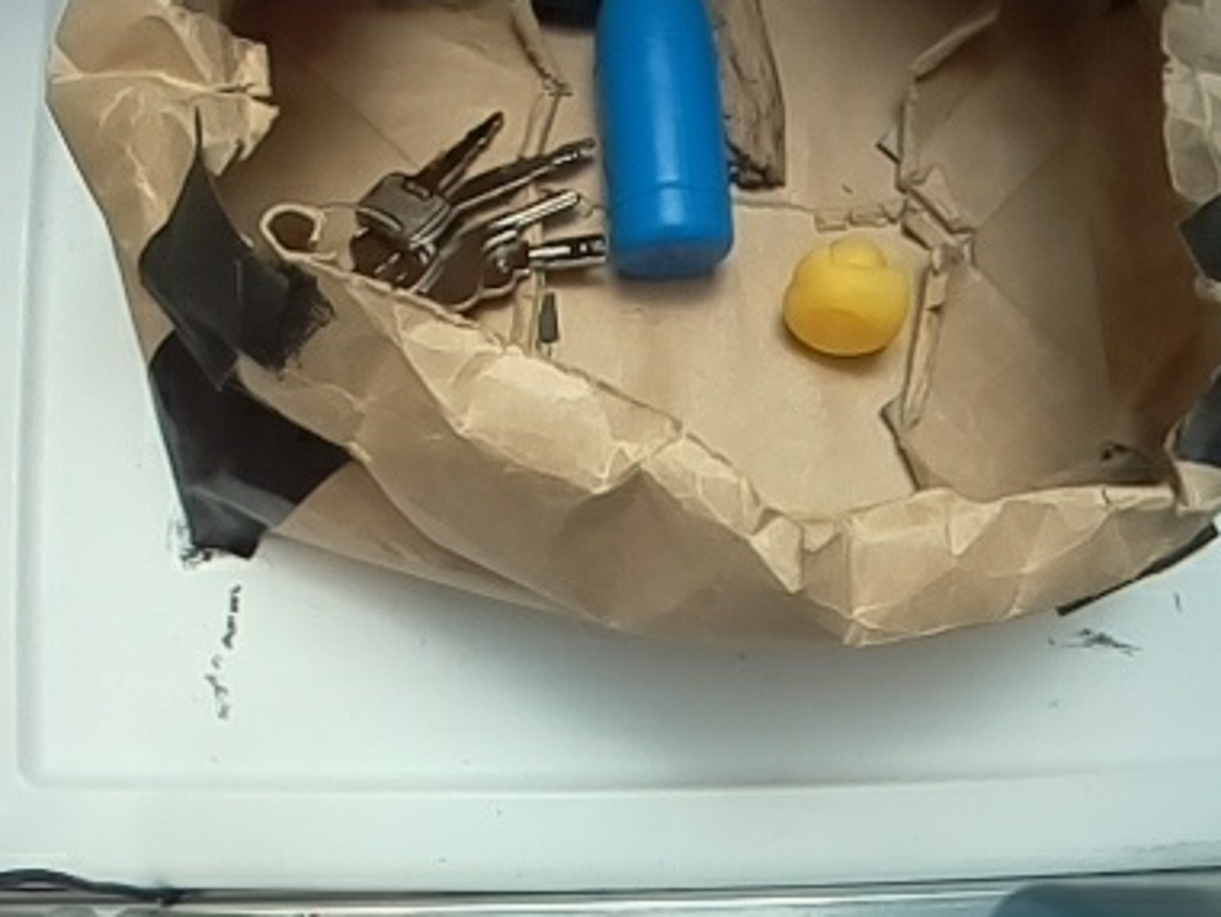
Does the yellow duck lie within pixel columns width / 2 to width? yes
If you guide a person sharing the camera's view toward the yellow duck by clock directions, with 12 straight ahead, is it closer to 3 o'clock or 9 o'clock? 3 o'clock
